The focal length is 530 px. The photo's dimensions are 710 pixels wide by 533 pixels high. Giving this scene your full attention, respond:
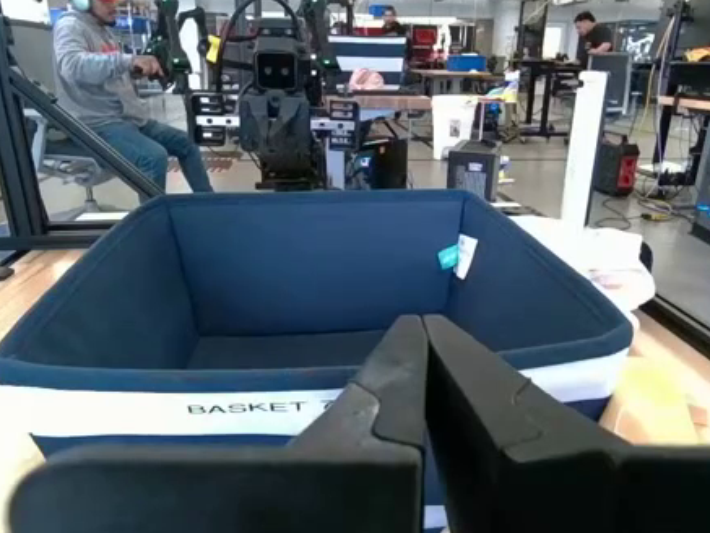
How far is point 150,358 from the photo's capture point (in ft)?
1.276

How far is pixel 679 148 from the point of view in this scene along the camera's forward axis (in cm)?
447.3

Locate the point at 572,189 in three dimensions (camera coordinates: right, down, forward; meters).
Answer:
(1.361, -0.482, 3.231)

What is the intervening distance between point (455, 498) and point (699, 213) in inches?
158.53

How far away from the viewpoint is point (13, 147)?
700mm

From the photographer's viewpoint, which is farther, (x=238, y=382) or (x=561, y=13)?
(x=561, y=13)

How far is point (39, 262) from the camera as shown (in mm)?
705

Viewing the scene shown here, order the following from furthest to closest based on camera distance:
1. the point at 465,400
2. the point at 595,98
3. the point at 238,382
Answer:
the point at 595,98 → the point at 238,382 → the point at 465,400

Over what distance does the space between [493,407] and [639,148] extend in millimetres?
4860

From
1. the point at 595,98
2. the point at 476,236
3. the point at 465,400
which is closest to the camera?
the point at 465,400

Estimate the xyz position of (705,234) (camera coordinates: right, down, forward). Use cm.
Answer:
(226.2, -20.4, 329.6)

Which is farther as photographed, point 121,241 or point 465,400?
point 121,241

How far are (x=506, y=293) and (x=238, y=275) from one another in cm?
24.2

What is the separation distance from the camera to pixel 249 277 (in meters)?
0.486

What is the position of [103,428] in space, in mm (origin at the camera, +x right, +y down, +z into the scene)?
(-107, 69, 227)

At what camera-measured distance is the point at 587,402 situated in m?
0.239

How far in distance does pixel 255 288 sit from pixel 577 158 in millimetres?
3129

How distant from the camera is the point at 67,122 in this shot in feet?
2.305

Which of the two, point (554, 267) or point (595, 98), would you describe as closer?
point (554, 267)

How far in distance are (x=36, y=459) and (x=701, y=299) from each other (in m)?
2.835

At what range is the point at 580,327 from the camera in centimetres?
27.5

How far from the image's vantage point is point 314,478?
0.035 metres

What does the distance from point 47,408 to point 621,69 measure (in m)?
3.655
